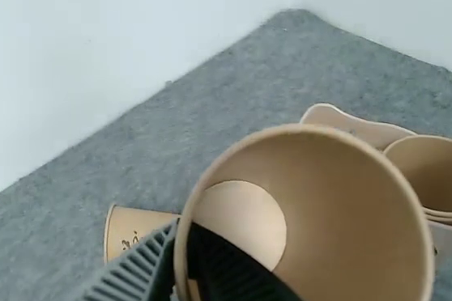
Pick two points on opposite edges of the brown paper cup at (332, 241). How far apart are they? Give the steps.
Real span ~ 8.6 cm
Edges: (176, 235), (431, 245)
Span in pixels = sqrt((431 - 176)**2 + (245 - 235)**2) = 255 px
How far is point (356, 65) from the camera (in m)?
0.50
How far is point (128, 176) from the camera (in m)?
0.44
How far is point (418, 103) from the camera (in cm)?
45.6
